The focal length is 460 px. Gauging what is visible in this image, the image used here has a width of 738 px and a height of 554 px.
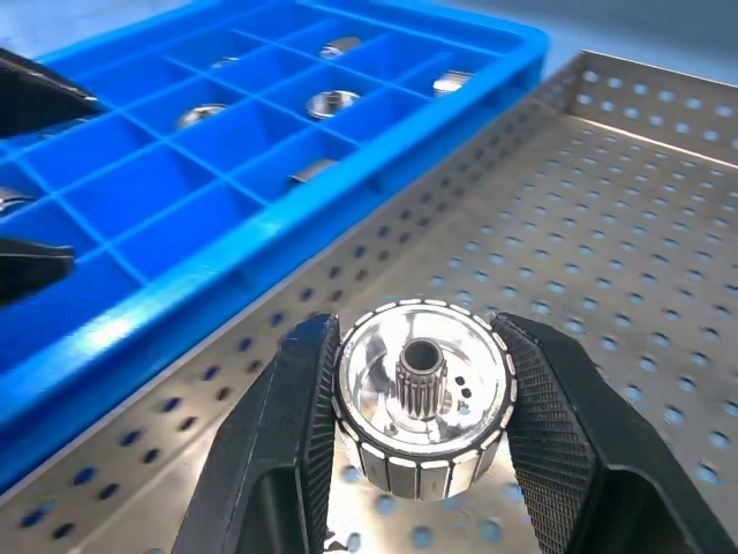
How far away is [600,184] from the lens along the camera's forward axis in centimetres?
26.9

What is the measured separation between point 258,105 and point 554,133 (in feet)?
0.634

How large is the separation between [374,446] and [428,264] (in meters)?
0.163

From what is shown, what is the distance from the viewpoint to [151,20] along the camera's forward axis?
31.5 centimetres

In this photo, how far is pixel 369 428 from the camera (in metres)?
0.079

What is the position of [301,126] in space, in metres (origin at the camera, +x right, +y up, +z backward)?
(-0.035, 0.085, -0.253)

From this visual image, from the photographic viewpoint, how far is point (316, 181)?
197mm

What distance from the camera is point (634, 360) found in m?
0.192

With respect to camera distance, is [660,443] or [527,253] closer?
[660,443]

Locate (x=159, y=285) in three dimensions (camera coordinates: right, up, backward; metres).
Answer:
(-0.069, -0.003, -0.154)

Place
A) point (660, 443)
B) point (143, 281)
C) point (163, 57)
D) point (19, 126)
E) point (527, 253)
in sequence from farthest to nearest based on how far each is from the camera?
1. point (163, 57)
2. point (527, 253)
3. point (143, 281)
4. point (19, 126)
5. point (660, 443)

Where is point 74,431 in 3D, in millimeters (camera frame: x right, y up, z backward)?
(-93, -49, -144)

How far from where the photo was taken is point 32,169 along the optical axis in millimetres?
230

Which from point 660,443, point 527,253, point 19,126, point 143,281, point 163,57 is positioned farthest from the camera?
point 163,57

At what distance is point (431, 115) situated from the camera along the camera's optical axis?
238 millimetres

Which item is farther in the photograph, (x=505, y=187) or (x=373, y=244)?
(x=505, y=187)

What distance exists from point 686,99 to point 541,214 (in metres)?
0.118

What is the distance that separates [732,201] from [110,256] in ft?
1.054

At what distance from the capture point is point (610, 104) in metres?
0.298

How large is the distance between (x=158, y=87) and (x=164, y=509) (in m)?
0.291

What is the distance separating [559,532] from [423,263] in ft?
0.565

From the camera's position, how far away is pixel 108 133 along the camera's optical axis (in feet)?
0.851

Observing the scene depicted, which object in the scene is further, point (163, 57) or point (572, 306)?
point (163, 57)
